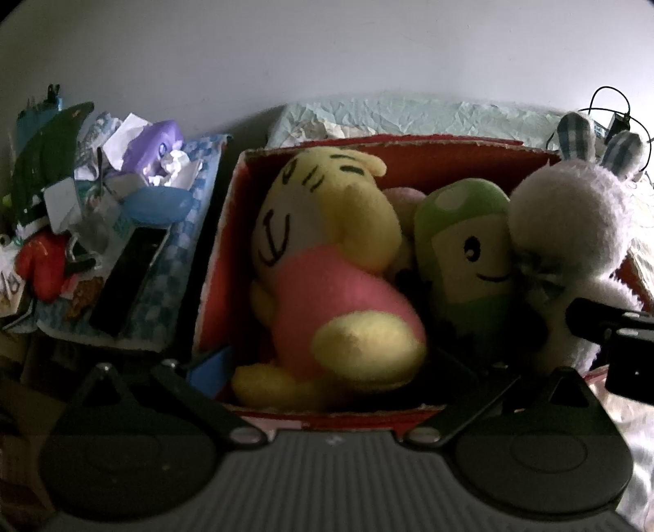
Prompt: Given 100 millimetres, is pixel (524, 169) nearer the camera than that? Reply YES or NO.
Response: NO

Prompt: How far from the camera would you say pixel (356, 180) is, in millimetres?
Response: 163 millimetres

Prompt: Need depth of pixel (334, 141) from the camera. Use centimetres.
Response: 20.9 centimetres

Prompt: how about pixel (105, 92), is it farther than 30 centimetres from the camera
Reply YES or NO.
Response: YES

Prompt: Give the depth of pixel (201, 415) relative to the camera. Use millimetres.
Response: 63 millimetres

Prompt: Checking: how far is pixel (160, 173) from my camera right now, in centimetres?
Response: 41.4 centimetres

